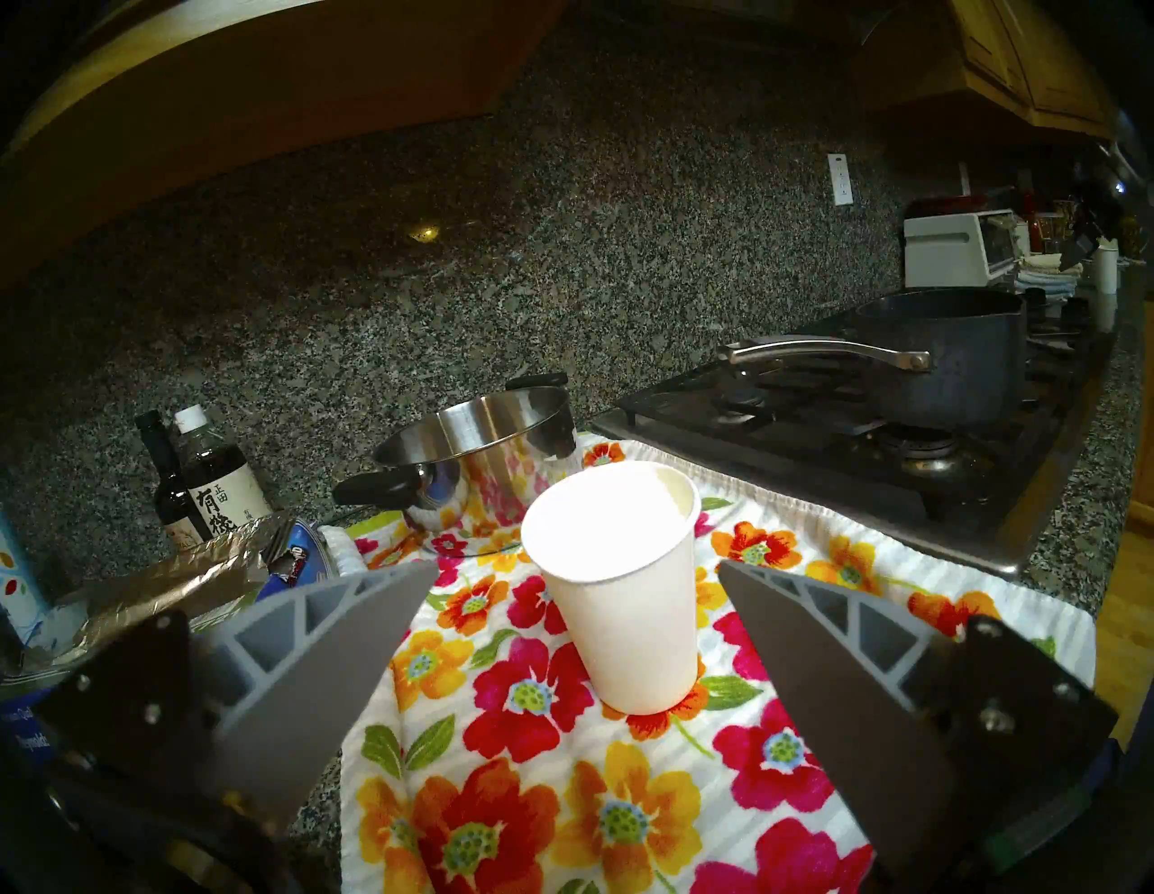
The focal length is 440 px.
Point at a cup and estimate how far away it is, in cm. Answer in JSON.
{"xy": [606, 535], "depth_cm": 22.9}
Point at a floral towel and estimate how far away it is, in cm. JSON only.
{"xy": [490, 777], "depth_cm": 19.5}
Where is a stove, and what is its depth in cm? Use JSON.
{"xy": [791, 426], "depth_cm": 43.7}
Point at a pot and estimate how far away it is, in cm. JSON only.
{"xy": [466, 470], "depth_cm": 33.5}
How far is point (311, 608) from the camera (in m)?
0.078
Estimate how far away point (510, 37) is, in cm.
37.7
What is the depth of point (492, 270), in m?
0.589
